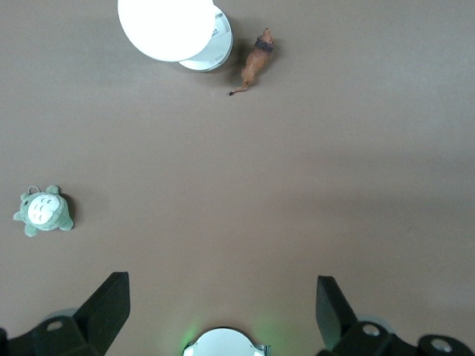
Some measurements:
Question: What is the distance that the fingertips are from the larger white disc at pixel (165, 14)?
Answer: 346mm

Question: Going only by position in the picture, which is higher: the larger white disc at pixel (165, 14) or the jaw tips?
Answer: the larger white disc at pixel (165, 14)

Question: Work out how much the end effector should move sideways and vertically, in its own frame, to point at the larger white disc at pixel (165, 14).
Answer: 84mm to the left and 234mm up

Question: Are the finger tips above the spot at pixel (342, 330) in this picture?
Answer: yes

